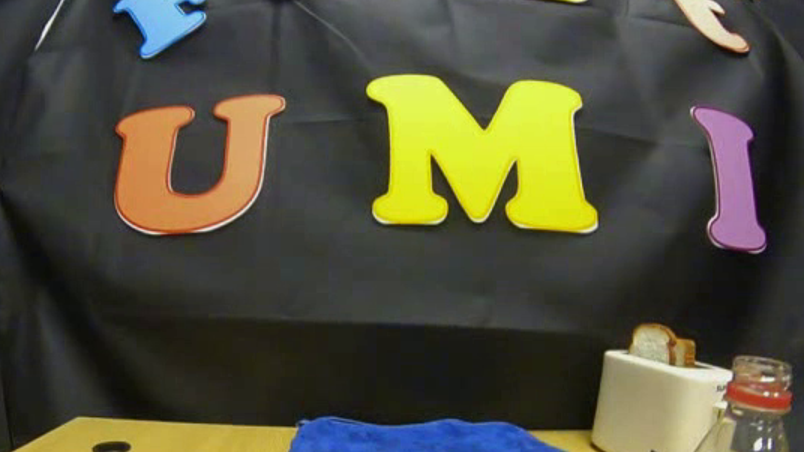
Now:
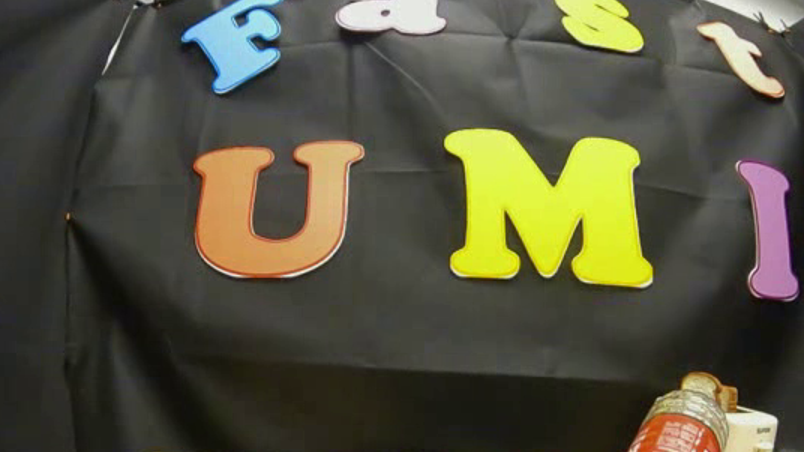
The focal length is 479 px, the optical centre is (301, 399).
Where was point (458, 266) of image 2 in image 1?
[381, 212]
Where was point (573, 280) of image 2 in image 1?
[508, 225]
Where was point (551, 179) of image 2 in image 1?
[482, 122]
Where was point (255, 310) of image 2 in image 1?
[172, 266]
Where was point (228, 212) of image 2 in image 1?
[147, 171]
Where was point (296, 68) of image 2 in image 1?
[222, 28]
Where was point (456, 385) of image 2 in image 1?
[380, 337]
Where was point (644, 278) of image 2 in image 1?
[587, 223]
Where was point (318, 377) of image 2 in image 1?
[236, 334]
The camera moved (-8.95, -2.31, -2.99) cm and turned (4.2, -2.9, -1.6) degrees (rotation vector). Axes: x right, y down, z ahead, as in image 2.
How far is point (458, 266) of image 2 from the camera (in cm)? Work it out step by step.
In image 1: (381, 212)
Lens distortion: too large to triangulate
Depth by eye ≈ 72.3 cm
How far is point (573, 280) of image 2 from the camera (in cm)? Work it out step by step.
In image 1: (508, 225)
Lens distortion: too large to triangulate
Depth by eye ≈ 66.7 cm
